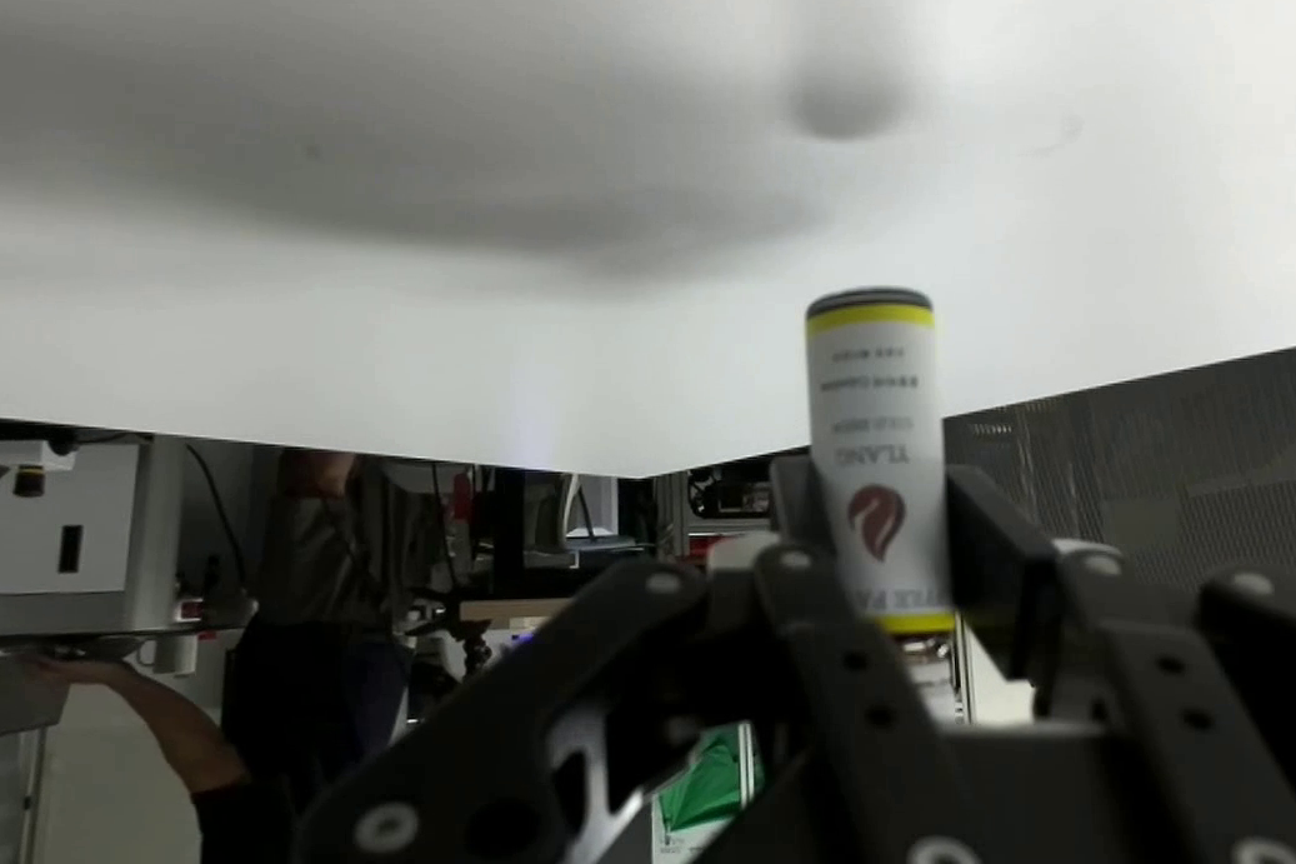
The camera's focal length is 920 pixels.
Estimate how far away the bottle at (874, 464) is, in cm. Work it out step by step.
Actual span ≈ 2.2 cm
Endpoints: (813, 468), (942, 460)
Span in pixels = √((942 − 813)² + (468 − 460)²) = 129 px
Distance from the camera = focal length × actual span ÷ span in pixels = 920 × 2.2 ÷ 129 = 15.7 cm
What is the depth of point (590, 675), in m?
0.104
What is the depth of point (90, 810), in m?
3.531
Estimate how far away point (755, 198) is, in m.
0.180
